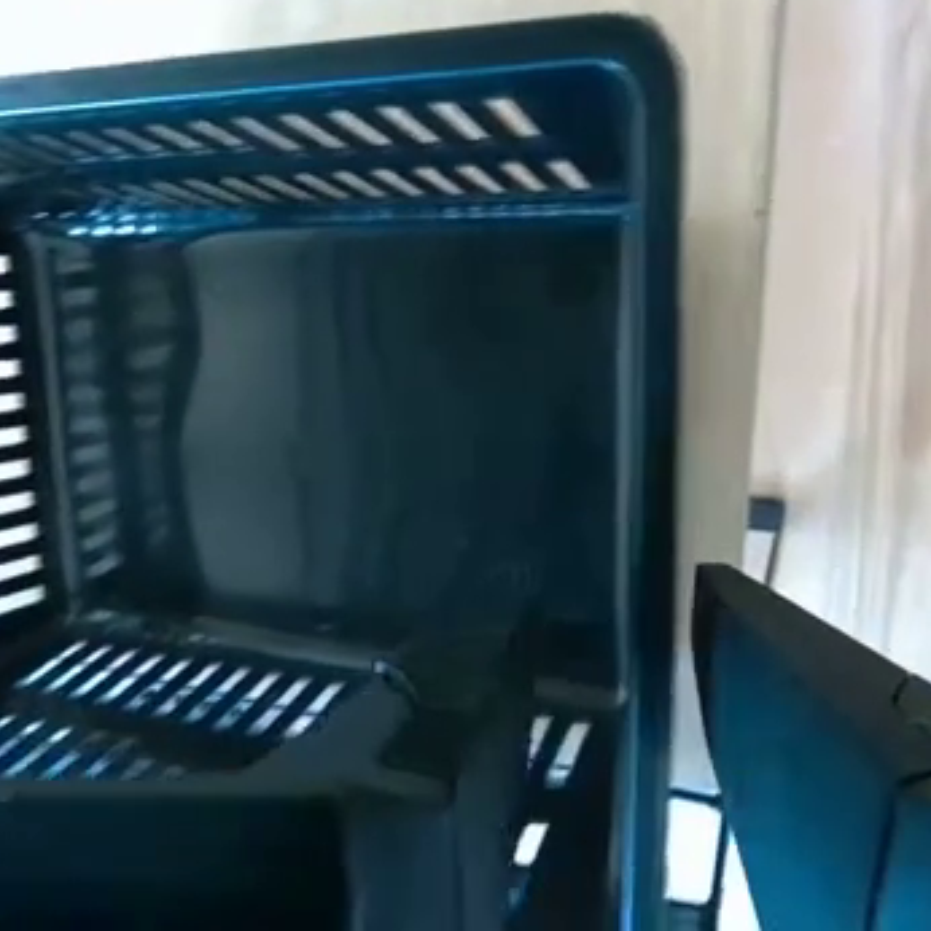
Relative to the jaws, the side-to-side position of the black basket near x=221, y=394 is 8 centimeters left.
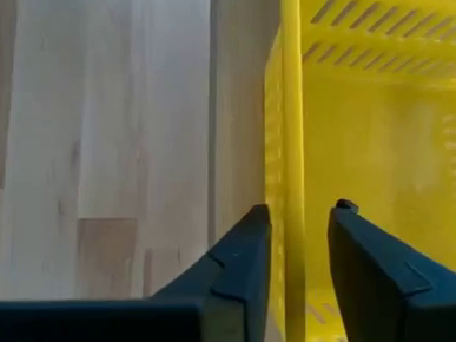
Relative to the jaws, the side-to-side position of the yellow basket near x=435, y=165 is 8 centimeters right.
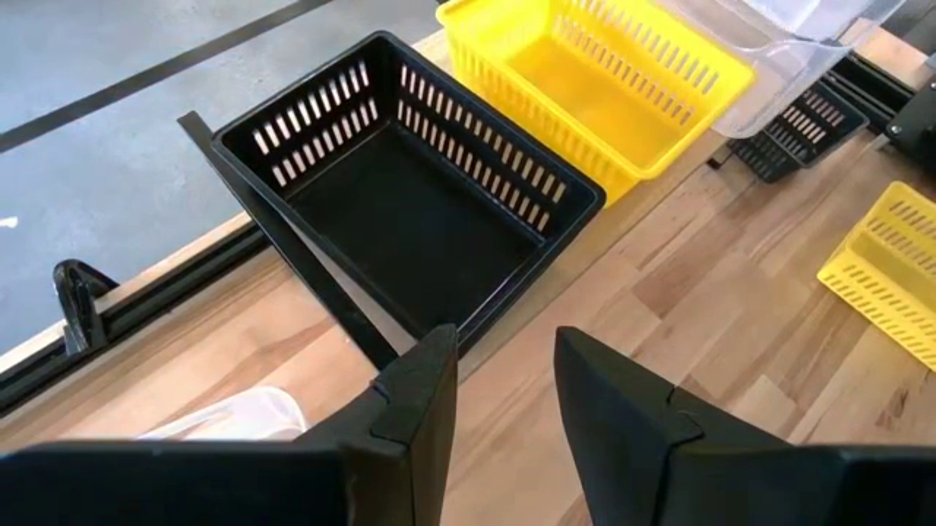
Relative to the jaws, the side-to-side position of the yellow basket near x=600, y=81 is 8 centimeters right.
